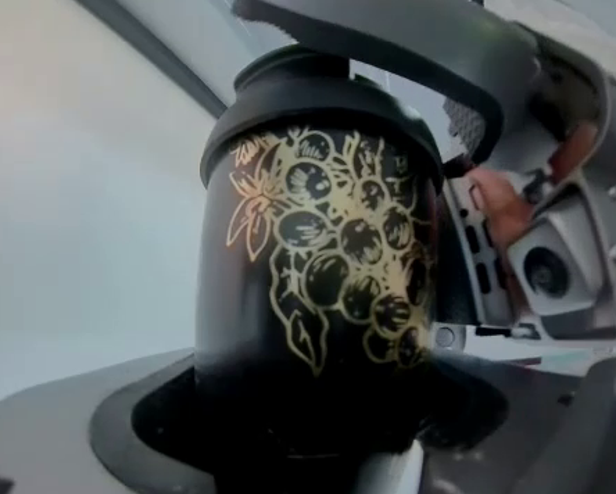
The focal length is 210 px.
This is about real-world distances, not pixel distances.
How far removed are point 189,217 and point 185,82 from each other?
0.654 meters

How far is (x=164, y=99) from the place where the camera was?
67.6 centimetres

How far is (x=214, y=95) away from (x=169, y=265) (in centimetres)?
89.0

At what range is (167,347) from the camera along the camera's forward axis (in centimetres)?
69.6

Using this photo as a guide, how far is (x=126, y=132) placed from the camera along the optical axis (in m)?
0.553

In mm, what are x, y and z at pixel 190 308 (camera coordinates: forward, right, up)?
(833, -514, -274)

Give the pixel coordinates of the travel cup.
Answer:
(318, 246)

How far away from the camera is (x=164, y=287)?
2.364 feet

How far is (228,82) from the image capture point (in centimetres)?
84.2

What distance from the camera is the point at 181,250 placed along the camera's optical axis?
0.807 metres

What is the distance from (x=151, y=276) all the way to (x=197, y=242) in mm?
268

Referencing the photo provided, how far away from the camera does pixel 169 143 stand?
0.738m

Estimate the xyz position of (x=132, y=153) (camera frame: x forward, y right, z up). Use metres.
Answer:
(0.586, -0.636, 0.337)

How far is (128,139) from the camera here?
562mm

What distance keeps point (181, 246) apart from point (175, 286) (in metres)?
0.170

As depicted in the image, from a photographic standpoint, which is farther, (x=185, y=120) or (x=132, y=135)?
(x=185, y=120)

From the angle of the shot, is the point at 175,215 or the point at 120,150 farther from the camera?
the point at 175,215
